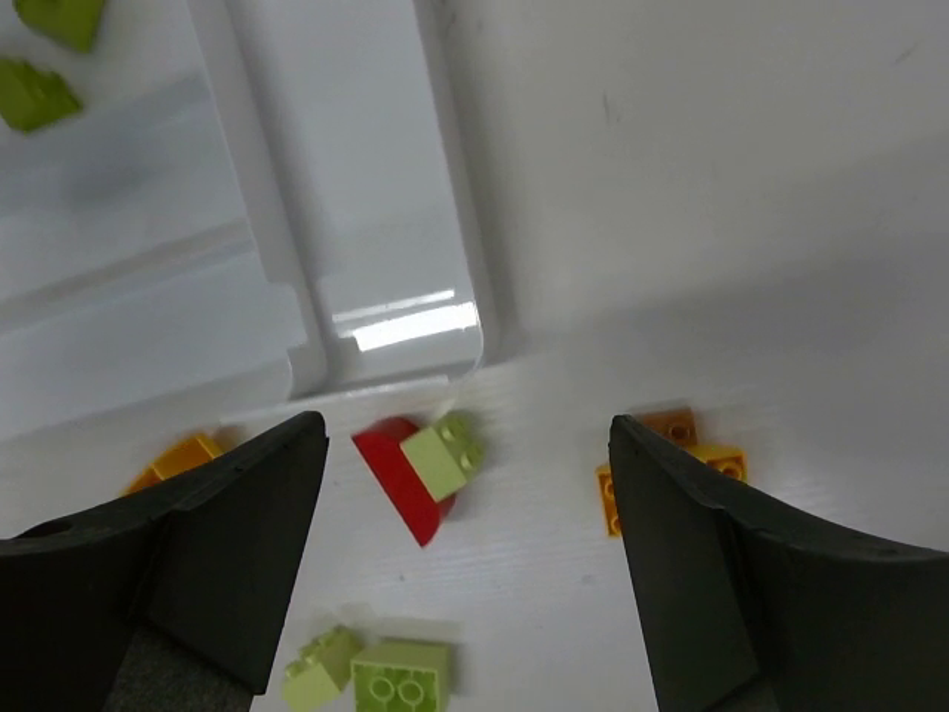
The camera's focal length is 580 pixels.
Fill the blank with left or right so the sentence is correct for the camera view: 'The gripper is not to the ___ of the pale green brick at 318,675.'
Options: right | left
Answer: left
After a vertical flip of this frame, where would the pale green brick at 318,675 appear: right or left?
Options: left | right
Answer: left
